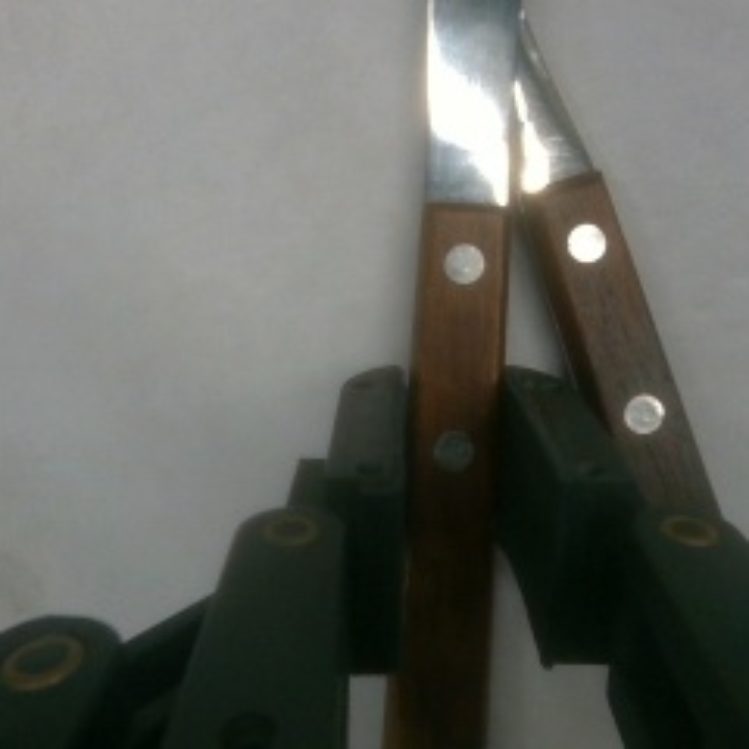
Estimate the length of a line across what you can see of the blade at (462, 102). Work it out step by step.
Physical size ≈ 1.1 cm
Opposite edges: (429, 102), (510, 102)
Size in the image = 510 - 429 = 81 px
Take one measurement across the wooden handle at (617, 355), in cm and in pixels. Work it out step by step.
Physical size ≈ 1.1 cm
Opposite edges: (572, 371), (657, 341)
Size in the image = sqrt((657 - 572)^2 + (371 - 341)^2) = 90 px
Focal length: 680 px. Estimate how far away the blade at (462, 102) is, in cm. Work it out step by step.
Depth = focal length * physical size / size in the image = 680 * 1.1 / 81 = 9.2 cm
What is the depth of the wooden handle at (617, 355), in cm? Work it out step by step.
Depth = focal length * physical size / size in the image = 680 * 1.1 / 90 = 8.3 cm
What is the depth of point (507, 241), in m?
0.09
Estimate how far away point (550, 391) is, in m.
0.09
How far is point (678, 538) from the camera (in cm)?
6.6
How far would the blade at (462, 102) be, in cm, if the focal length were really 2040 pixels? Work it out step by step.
Depth = focal length * physical size / size in the image = 2040 * 1.1 / 81 = 27.7 cm
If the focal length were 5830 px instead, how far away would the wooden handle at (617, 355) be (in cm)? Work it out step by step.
Depth = focal length * physical size / size in the image = 5830 * 1.1 / 90 = 71.3 cm
